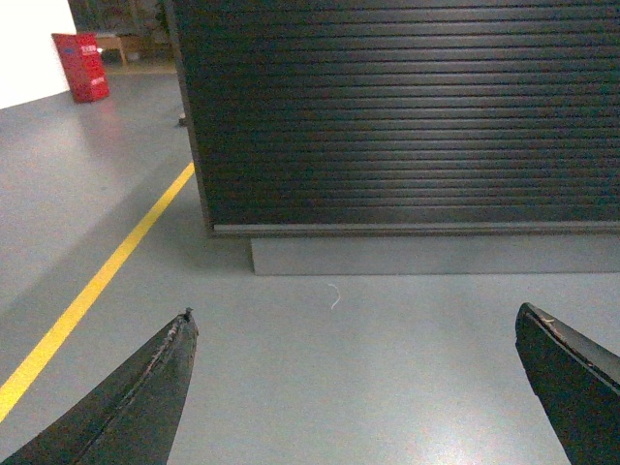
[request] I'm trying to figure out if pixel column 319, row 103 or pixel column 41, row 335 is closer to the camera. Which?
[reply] pixel column 319, row 103
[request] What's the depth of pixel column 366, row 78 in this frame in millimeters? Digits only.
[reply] 769
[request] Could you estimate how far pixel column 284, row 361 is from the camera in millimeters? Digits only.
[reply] 855
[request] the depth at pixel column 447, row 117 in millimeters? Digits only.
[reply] 803
